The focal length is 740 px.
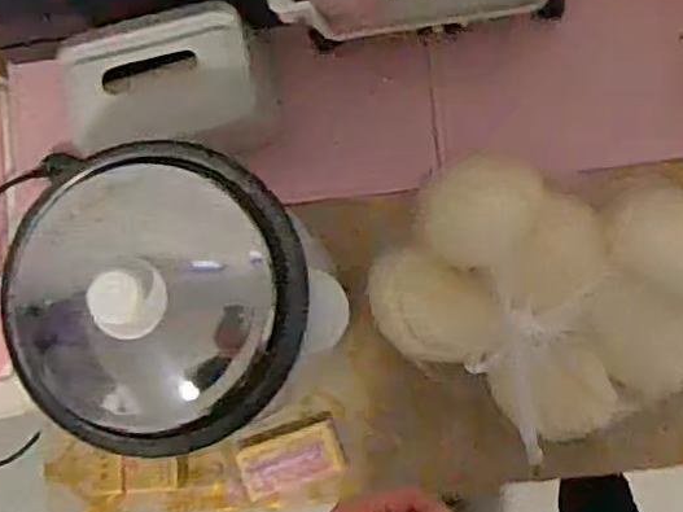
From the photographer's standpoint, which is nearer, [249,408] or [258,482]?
[249,408]

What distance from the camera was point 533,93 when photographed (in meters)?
0.725

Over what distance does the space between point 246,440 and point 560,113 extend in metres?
0.444

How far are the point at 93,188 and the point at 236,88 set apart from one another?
178mm

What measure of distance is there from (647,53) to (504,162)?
171 millimetres

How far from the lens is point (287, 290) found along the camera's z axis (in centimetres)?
56.5

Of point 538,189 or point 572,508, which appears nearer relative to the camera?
point 538,189

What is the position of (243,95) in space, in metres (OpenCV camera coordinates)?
(-0.089, -0.150, 0.729)

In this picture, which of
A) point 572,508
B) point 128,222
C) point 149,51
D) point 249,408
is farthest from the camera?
point 572,508

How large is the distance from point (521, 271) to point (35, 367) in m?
0.396

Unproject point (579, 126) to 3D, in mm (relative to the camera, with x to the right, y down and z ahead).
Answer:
(232, -126, 706)

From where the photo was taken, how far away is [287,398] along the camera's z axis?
0.726 metres

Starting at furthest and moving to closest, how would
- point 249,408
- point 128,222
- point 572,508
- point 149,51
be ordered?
point 572,508, point 149,51, point 128,222, point 249,408

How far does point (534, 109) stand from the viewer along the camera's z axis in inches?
28.48

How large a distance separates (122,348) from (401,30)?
396 millimetres

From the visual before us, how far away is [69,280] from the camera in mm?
611

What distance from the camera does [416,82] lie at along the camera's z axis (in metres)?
0.750

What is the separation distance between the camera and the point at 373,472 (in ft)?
2.341

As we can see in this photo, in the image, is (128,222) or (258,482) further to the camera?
(258,482)

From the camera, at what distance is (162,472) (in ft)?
2.462

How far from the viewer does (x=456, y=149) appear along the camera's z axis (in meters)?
0.739

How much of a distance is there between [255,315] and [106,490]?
12.58 inches

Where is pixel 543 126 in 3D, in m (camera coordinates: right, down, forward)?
(0.199, -0.127, 0.719)
